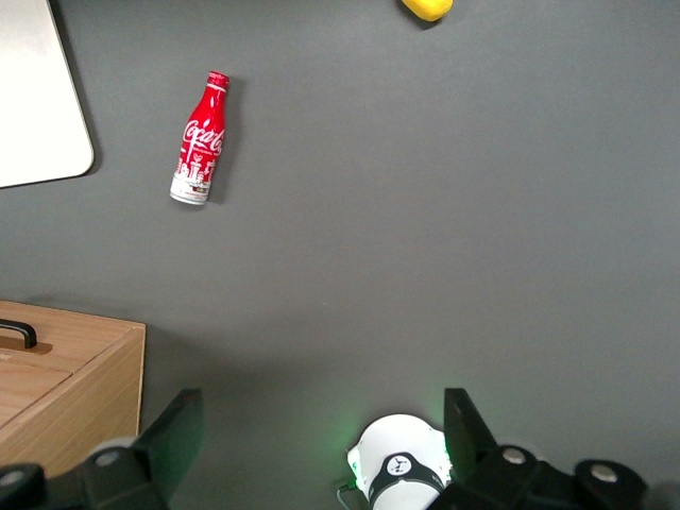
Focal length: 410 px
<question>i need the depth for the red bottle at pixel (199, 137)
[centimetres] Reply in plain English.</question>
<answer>The depth of the red bottle at pixel (199, 137) is 57 centimetres.</answer>
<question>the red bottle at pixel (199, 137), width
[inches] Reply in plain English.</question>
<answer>The true width of the red bottle at pixel (199, 137) is 2 inches.</answer>
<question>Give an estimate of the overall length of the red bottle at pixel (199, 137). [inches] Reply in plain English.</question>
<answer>The maximum extent of the red bottle at pixel (199, 137) is roughly 7 inches.</answer>
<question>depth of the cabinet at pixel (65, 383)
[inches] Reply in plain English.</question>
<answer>From the lens, the cabinet at pixel (65, 383) is about 21 inches away.</answer>
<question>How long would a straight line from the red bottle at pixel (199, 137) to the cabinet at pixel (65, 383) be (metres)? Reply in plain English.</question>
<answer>The real-world distance between the red bottle at pixel (199, 137) and the cabinet at pixel (65, 383) is approximately 0.37 metres.</answer>
